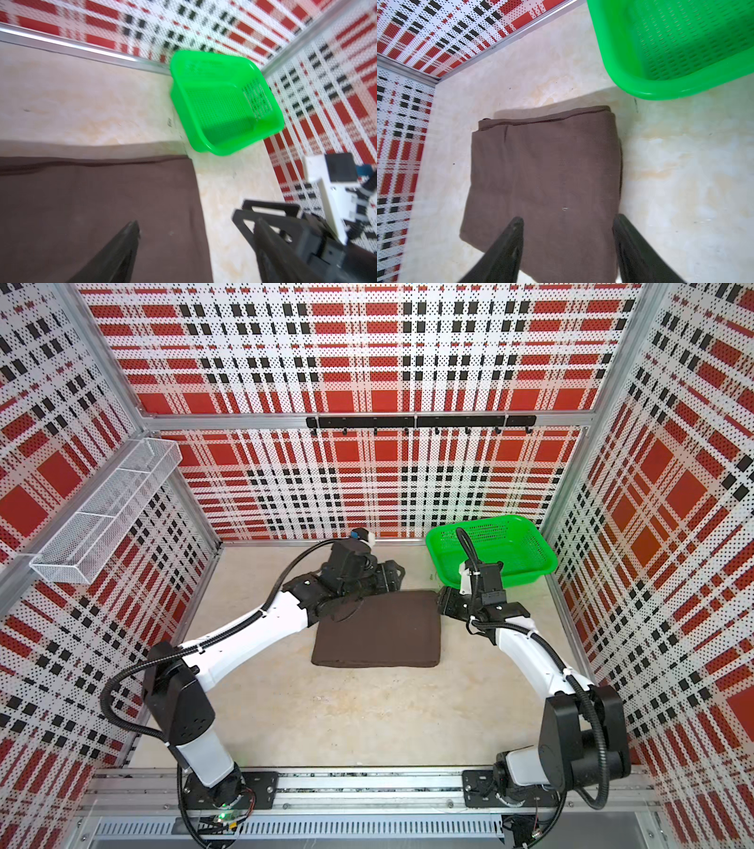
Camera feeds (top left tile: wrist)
1. Looking at the image, how far left or right of the fingertips is the trousers at <76, 208>?
A) left 19 centimeters
B) right 19 centimeters
A
2. Which way is the empty green basket at <221, 149>, left or right of the gripper jaws?
A) left
B) right
B
3. Give me the depth of the empty green basket at <221, 149>.
A) 6 centimeters
B) 11 centimeters
C) 19 centimeters
D) 35 centimeters
D
4. find the forward offset of the trousers at <76, 208> from the fingertips along the gripper's pointing direction
A) 8 centimeters
B) 12 centimeters
B
